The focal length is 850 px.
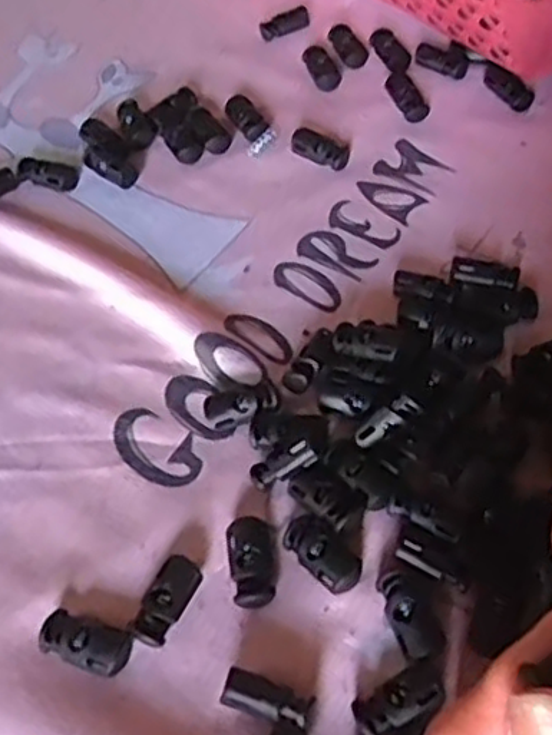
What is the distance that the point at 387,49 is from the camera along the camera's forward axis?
1.392 ft

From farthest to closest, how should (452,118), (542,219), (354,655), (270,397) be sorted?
(452,118)
(542,219)
(270,397)
(354,655)

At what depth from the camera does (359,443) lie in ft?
0.997

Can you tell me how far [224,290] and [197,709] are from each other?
0.163 m

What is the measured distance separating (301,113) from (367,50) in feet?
0.175

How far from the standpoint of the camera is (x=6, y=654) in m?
0.287

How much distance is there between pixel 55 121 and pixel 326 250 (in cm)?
16.6

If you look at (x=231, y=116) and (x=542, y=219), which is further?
(x=231, y=116)

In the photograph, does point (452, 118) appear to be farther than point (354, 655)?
Yes

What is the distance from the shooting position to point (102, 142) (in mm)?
408

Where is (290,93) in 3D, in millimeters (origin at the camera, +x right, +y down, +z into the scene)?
(7, -138, 422)

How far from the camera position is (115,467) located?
0.322 meters

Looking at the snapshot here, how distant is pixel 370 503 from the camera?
0.295 metres

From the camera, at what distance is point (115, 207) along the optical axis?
39.4cm

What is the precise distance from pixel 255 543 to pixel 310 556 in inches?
0.75

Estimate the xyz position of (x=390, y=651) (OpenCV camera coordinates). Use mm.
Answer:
(36, 88, 274)

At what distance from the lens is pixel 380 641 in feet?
0.901

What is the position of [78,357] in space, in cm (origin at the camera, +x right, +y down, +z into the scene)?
(-7.8, -0.5, 35.1)

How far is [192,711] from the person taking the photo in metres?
0.270

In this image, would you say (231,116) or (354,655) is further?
(231,116)

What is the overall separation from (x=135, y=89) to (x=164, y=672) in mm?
288

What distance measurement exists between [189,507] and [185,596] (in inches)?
1.28

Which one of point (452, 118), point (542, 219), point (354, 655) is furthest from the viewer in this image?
point (452, 118)
